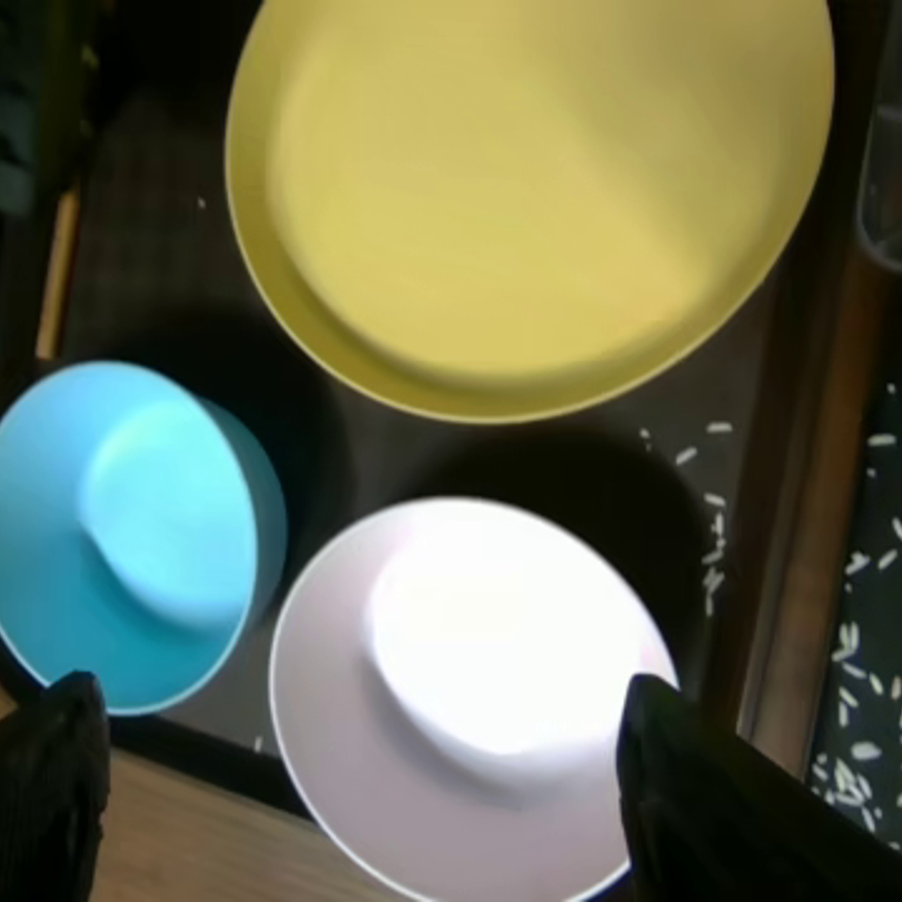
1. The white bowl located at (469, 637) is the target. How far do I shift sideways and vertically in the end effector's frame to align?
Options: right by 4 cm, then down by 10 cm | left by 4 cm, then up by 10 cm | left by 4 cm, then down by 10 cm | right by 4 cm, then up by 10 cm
right by 4 cm, then down by 10 cm
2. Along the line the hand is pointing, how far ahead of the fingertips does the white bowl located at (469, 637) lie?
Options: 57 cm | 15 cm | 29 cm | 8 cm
15 cm
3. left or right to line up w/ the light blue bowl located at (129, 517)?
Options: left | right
left
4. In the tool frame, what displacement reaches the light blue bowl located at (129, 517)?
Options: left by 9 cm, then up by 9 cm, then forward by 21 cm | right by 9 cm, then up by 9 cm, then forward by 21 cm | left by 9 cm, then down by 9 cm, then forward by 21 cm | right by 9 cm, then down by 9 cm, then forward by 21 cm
left by 9 cm, then down by 9 cm, then forward by 21 cm
